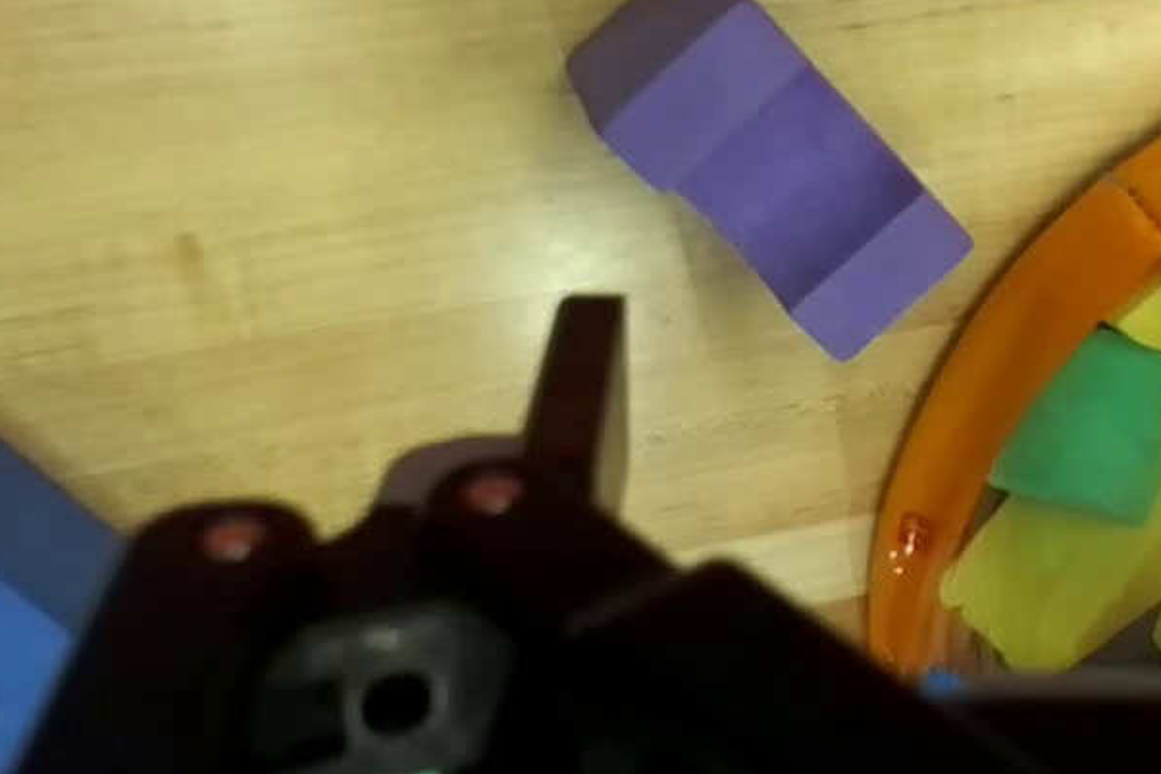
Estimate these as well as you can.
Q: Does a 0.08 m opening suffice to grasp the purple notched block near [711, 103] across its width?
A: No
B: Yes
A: B
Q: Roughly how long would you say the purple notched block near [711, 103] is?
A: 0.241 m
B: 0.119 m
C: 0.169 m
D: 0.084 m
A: D
